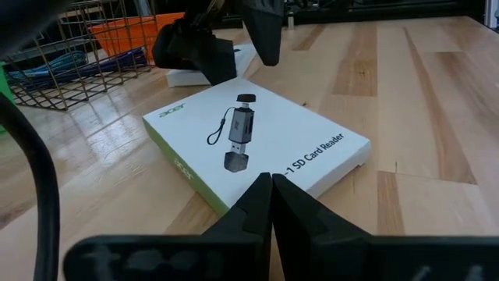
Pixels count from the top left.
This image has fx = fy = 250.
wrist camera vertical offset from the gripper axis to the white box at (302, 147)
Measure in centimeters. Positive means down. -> -0.7
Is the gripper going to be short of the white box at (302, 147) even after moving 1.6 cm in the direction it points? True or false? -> True.
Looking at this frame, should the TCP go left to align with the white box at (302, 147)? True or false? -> False.
